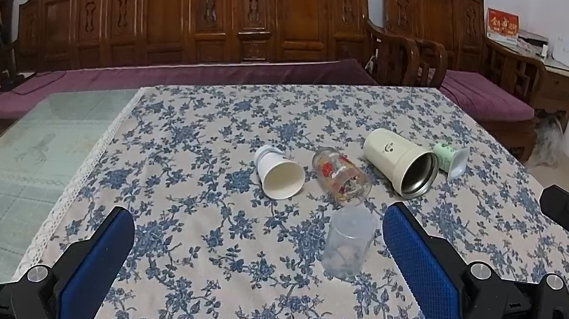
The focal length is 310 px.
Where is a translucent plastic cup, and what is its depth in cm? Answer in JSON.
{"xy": [349, 241], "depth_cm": 32.0}
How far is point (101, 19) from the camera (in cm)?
150.3
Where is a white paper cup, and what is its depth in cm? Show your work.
Position in the image: (278, 172)
Opposite edges: (258, 178), (298, 164)
Span in pixels = √((298 - 258)² + (178 - 164)²) = 42 px
True span ≈ 6.7 cm
Depth = focal length · true span / span in pixels = 310 · 6.7 / 42 = 49.5 cm
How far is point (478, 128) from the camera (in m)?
0.699
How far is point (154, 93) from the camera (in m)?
0.887
